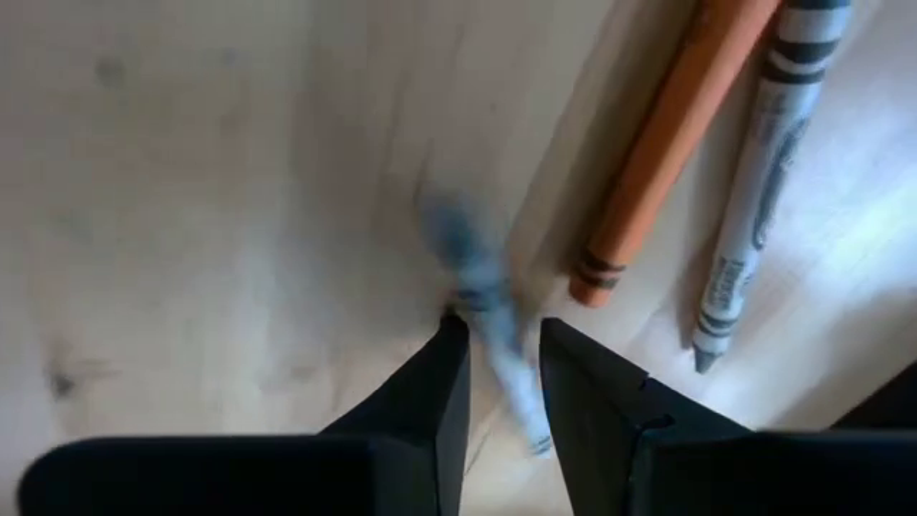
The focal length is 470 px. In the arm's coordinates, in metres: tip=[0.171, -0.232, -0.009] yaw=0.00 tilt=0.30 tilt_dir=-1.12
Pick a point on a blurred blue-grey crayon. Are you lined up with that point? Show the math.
Blurred blue-grey crayon: at (487, 323)
Where the gripper would land: (509, 326)
Offset right in the image ≈ -0.005 m
Offset up in the image ≈ 0.001 m
Image right, in the arm's axes = (cos(yaw), sin(yaw)) = (cos(0.00), sin(0.00)) = (1.000, 0.000)
Image up, in the arm's axes = (-sin(yaw), cos(yaw)) = (0.000, 1.000)
Move = offset right * image right + offset up * image up = -0.005 * (1.000, 0.000) + 0.001 * (0.000, 1.000) = (-0.005, 0.001) m
Goal = tip + move = (0.171, -0.232) + (-0.005, 0.001) = (0.166, -0.231) m
Length of the move = sqrt((-0.005)^2 + 0.001^2) = 0.005 m
Lined up (within 0.02 m)? 0.005 < 0.02, so yes
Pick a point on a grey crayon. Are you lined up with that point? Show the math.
Grey crayon: at (758, 171)
Where the gripper would land: (509, 326)
Offset right in the image ≈ 0.045 m
Offset up in the image ≈ 0.040 m
Image right, in the arm's axes = (cos(yaw), sin(yaw)) = (cos(0.00), sin(0.00)) = (1.000, 0.000)
Image up, in the arm's axes = (-sin(yaw), cos(yaw)) = (0.000, 1.000)
Move = offset right * image right + offset up * image up = 0.045 * (1.000, 0.000) + 0.040 * (0.000, 1.000) = (0.045, 0.040) m
Goal = tip + move = (0.171, -0.232) + (0.045, 0.040) = (0.216, -0.192) m
Length of the move = sqrt(0.045^2 + 0.040^2) = 0.060 m
Lined up (within 0.02 m)? 0.060 >= 0.02, so no
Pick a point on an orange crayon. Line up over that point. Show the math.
Orange crayon: at (659, 144)
Where the gripper would land: (509, 326)
Offset right in the image ≈ 0.022 m
Offset up in the image ≈ 0.047 m
Image right, in the arm's axes = (cos(yaw), sin(yaw)) = (cos(0.00), sin(0.00)) = (1.000, 0.000)
Image up, in the arm's axes = (-sin(yaw), cos(yaw)) = (0.000, 1.000)
Move = offset right * image right + offset up * image up = 0.022 * (1.000, 0.000) + 0.047 * (0.000, 1.000) = (0.022, 0.047) m
Goal = tip + move = (0.171, -0.232) + (0.022, 0.047) = (0.193, -0.185) m
Length of the move = sqrt(0.022^2 + 0.047^2) = 0.052 m
Lined up to begin with (within 0.02 m)? 0.052 >= 0.02, so no
